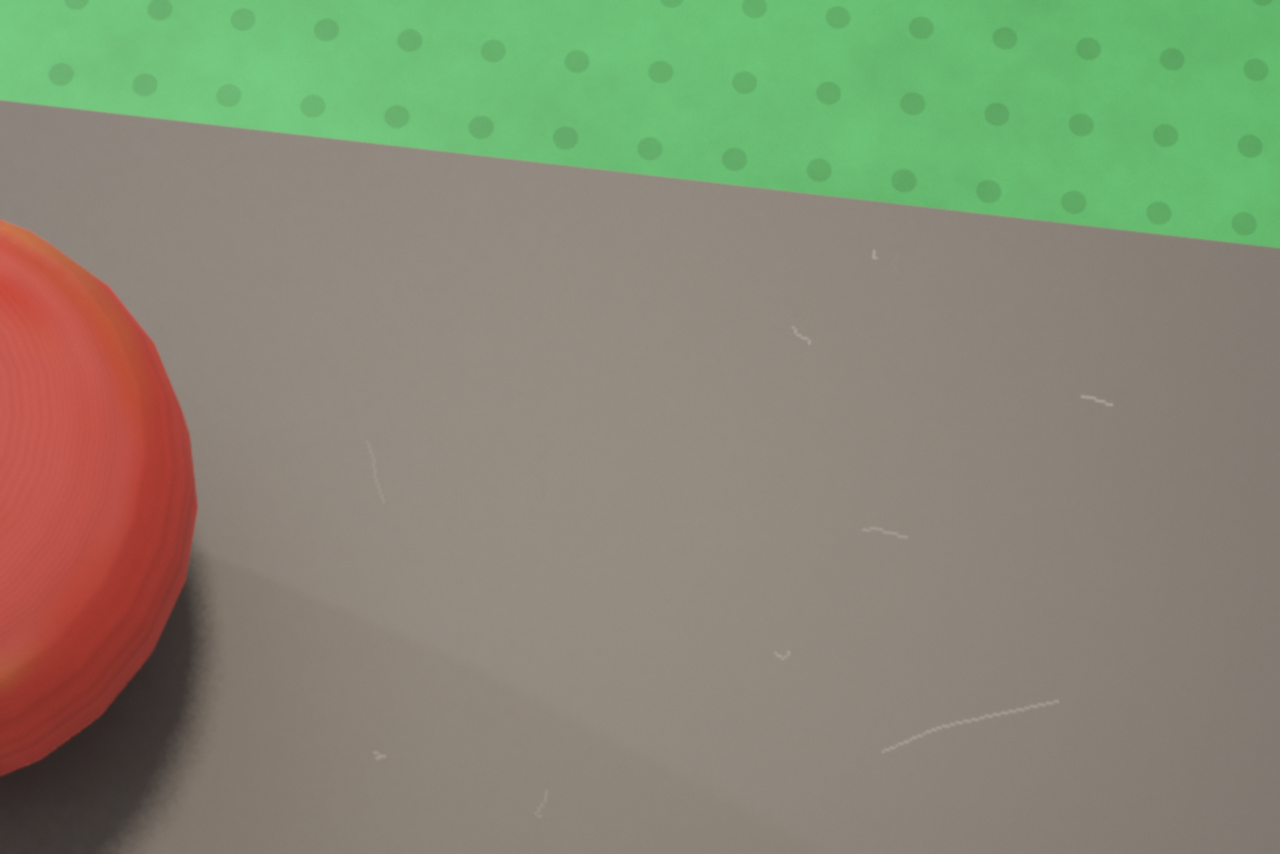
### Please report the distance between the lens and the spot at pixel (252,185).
The camera is separated from the spot at pixel (252,185) by 51.8 cm.

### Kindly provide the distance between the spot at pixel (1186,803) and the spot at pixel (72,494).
distance from the spot at pixel (1186,803) to the spot at pixel (72,494) is roughly 16.5 cm

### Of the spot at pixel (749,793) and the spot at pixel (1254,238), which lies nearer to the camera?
In this photo, of the spot at pixel (749,793) and the spot at pixel (1254,238), the one closer to the camera is the spot at pixel (749,793).

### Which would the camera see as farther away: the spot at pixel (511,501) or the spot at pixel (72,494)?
Out of the spot at pixel (511,501) and the spot at pixel (72,494), the one further from the camera is the spot at pixel (511,501).

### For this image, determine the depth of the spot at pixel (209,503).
The spot at pixel (209,503) is at a depth of 50.1 cm.

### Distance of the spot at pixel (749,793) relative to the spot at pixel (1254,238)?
Measured point to point, the spot at pixel (1254,238) and the spot at pixel (749,793) are 131.6 cm apart.

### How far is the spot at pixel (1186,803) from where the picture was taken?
From the look of it, the spot at pixel (1186,803) is 48.9 cm from the camera.

